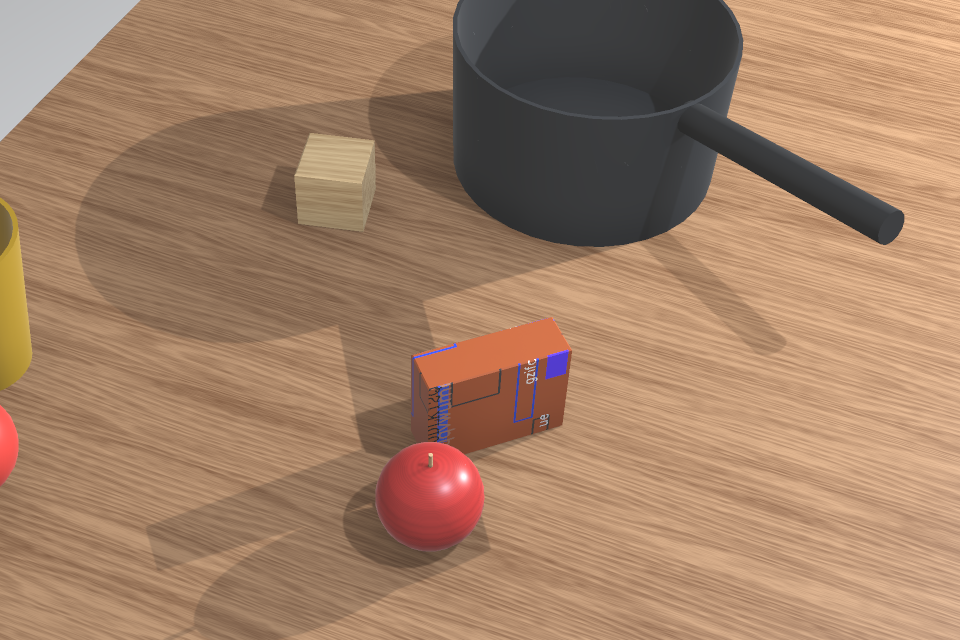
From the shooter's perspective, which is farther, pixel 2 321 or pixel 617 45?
pixel 617 45

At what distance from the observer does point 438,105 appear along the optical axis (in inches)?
41.40

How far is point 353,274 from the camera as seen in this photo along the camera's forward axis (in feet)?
3.023

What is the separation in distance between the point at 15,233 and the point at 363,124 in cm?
32.3

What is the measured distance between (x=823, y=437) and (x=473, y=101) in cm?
31.8

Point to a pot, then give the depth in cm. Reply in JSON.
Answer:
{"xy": [606, 156], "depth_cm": 88.7}

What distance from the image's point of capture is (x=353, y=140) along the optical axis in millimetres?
946

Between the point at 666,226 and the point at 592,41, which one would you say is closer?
the point at 666,226

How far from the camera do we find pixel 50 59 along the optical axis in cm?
215.4

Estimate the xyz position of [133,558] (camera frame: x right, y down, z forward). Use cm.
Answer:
(-19.5, 13.4, 76.1)

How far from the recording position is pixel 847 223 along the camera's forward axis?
78.7 centimetres

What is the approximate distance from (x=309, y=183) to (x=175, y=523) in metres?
0.262

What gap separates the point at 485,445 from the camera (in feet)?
2.692

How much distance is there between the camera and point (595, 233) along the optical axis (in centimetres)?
93.9

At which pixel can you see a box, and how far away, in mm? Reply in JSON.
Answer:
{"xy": [491, 387], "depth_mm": 782}

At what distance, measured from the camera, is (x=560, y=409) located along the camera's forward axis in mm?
824

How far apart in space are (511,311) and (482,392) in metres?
0.132

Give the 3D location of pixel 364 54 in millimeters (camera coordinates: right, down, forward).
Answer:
(-93, -214, 1093)
